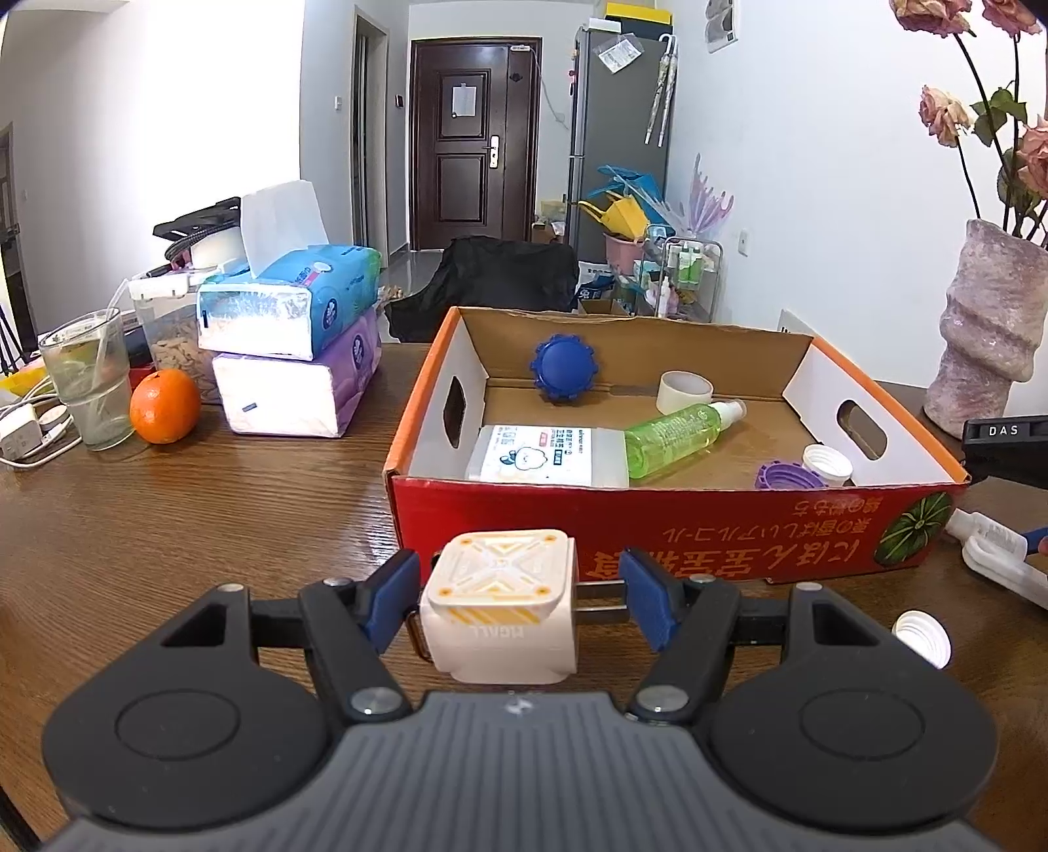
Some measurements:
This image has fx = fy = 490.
> If the tape roll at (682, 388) were pushed sideways toward the image's nearest edge, would it go left or right?
Right.
> To approach the tape roll, should a gripper at the image's centre head right or left in the picture?
Right.
> If the photo were rotated 180 degrees, would the white bottle cap at (831, 465) be to the left or right of the blue cap at (565, 367)?
Left.
> If the two vertical halves of the frame changed places, would the white bottle cap at (831, 465) be found to the left of the centre line?
Yes.
